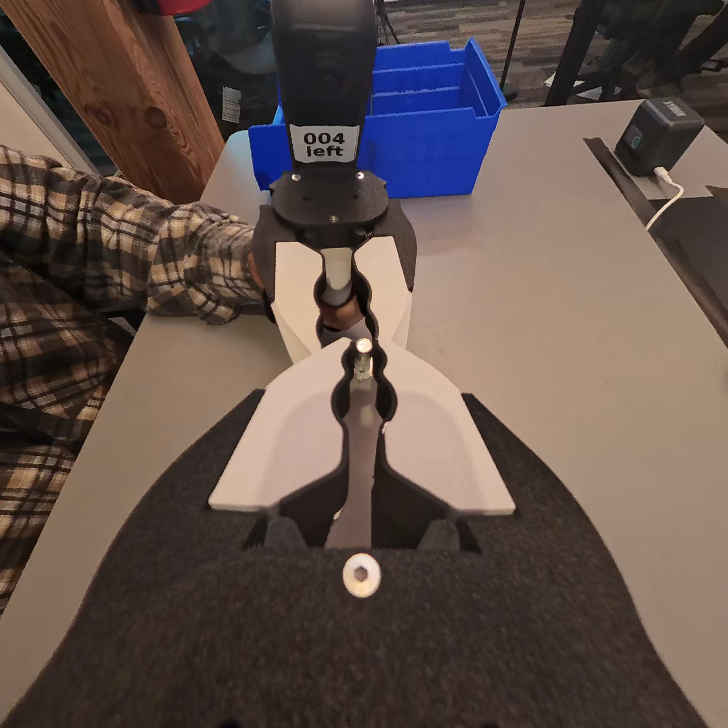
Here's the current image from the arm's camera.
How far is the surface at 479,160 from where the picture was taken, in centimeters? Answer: The surface at 479,160 sits about 37.0 cm away.
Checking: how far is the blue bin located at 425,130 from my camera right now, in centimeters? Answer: Approximately 33.8 cm.
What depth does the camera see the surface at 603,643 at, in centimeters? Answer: 4.5 cm from the camera.
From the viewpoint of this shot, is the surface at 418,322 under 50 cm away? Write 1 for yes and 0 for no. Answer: 1
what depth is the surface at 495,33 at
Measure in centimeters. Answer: About 282.1 cm.
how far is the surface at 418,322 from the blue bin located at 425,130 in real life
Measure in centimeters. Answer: It's about 21.8 cm.
